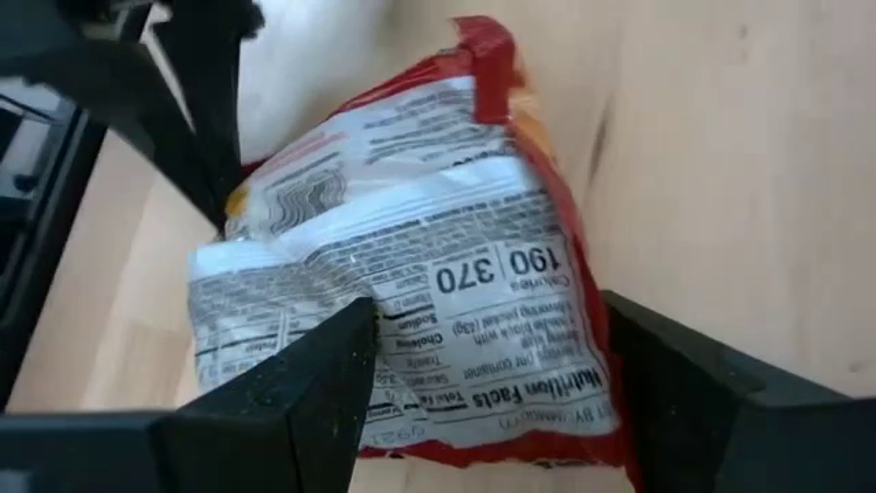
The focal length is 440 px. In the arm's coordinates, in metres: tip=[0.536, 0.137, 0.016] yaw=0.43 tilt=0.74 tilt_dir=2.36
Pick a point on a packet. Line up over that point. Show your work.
Packet: pixel (409, 301)
Going straight down, the gripper lands at: (481, 322)
Gap right in the picture ≈ -0.013 m
Gap up in the picture ≈ 0.003 m
Picture right, in the arm's axes = (cos(yaw), sin(yaw)) = (cos(0.43), sin(0.43)) = (0.909, 0.417)
Picture up, in the arm's axes = (-sin(yaw), cos(yaw)) = (-0.417, 0.909)
Move = gap right * picture right + gap up * picture up = -0.013 * (0.909, 0.417) + 0.003 * (-0.417, 0.909) = (-0.013, -0.003) m
New position = tip + move = (0.536, 0.137) + (-0.013, -0.003) = (0.523, 0.134) m
Length of the move = sqrt((-0.013)^2 + (-0.003)^2) = 0.013 m
Lined up already (within 0.02 m)? 0.013 < 0.02, so yes
